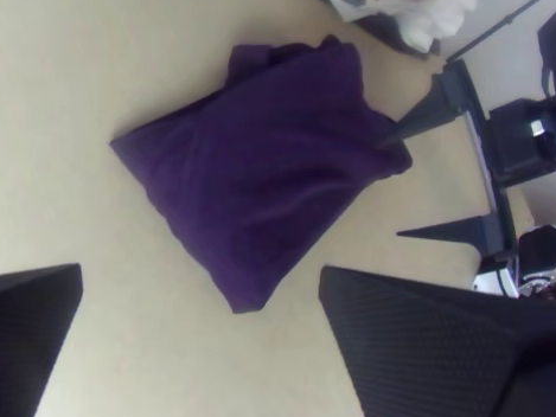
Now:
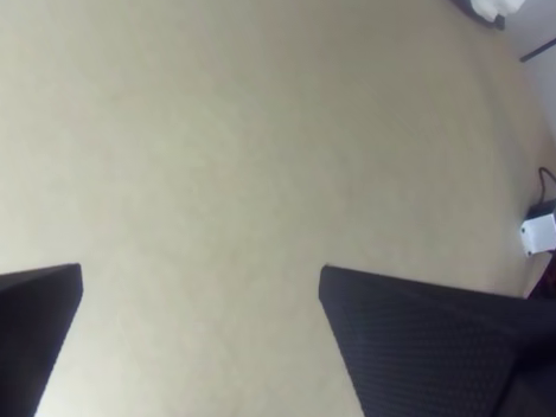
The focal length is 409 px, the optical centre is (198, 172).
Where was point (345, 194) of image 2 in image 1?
[265, 344]
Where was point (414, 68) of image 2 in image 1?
hidden
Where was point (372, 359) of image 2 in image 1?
on the gripper
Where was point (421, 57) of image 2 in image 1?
hidden
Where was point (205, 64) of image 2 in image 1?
[85, 244]
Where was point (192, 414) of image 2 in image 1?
out of view
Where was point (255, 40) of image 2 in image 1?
[140, 192]
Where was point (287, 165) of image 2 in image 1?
[195, 336]
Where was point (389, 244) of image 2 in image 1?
[321, 375]
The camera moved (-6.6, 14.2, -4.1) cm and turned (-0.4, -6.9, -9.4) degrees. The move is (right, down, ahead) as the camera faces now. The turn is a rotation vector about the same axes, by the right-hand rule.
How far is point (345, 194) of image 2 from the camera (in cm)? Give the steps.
In image 1: (265, 344)
Lens distortion: too large to triangulate
Estimated depth ≈ 37.6 cm
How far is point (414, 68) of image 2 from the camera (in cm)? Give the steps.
In image 1: hidden, so can't triangulate
Estimated depth ≈ 46.9 cm
